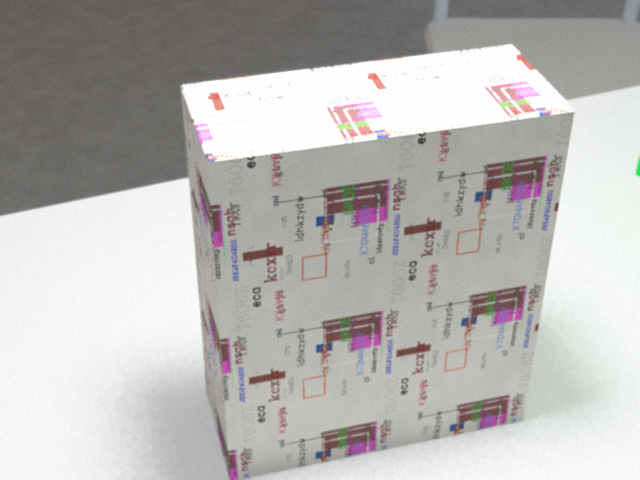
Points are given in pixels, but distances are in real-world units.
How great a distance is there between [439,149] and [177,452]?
0.700ft

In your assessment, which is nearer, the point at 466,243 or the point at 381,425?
the point at 466,243

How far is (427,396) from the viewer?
0.518 meters

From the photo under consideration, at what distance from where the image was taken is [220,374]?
0.481 m

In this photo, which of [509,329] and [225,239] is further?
[509,329]

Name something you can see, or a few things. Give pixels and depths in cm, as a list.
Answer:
- box [371,250]: 45.4 cm

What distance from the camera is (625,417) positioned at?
55.2cm

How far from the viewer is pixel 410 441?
1.751 ft

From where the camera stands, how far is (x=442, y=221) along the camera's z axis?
17.92 inches

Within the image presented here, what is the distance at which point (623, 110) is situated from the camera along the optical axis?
81.9 cm

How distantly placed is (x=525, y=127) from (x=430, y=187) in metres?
0.047

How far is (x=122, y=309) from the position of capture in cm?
62.2

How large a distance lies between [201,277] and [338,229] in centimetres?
8.7

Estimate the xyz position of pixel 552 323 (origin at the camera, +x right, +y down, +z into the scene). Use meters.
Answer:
(0.136, 0.049, 0.613)

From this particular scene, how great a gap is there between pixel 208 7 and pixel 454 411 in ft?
9.487

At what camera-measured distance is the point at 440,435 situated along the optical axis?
0.537m

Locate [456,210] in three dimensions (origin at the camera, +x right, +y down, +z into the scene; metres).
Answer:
(0.059, -0.013, 0.454)

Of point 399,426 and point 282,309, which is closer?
point 282,309
